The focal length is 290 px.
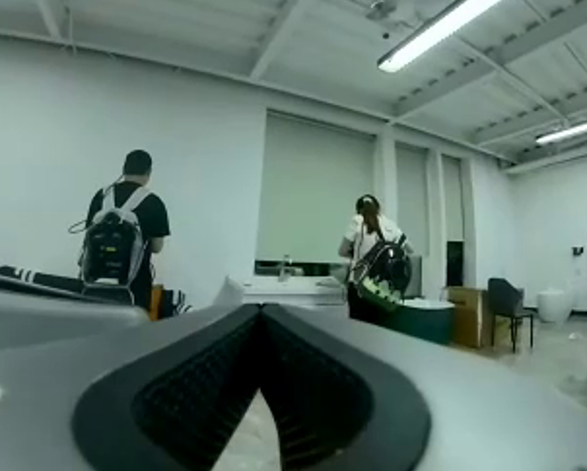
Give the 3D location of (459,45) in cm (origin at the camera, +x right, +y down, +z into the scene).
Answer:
(151.4, -155.8, 205.3)

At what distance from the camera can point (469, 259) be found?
4084mm

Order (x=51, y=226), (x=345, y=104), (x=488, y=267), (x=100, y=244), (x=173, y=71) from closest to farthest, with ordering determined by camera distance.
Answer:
(x=100, y=244)
(x=51, y=226)
(x=173, y=71)
(x=345, y=104)
(x=488, y=267)

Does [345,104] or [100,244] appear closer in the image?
[100,244]

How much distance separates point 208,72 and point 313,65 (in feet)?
3.36

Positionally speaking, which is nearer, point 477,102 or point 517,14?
point 517,14

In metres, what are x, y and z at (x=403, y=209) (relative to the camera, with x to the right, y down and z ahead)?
(1.392, -0.298, 3.654)

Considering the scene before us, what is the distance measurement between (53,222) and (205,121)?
1584mm

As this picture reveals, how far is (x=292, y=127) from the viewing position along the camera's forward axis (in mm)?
2987

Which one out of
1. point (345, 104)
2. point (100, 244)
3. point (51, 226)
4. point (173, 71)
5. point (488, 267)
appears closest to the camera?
point (100, 244)

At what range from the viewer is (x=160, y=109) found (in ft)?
7.44

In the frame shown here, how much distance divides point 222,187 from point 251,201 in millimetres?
300

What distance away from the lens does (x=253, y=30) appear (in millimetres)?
2000

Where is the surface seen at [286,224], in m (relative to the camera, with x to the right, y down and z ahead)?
(-0.066, -0.104, 2.954)

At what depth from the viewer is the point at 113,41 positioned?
1.89 metres

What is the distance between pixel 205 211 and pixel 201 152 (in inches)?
20.76

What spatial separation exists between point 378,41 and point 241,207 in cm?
190.0

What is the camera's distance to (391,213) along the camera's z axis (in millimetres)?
3382

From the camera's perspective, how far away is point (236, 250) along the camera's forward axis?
2603 millimetres

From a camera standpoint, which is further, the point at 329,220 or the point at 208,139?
the point at 329,220

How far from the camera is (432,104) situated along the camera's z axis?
2.78m

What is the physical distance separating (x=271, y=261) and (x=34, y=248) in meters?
2.10

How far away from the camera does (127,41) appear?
193.6 centimetres
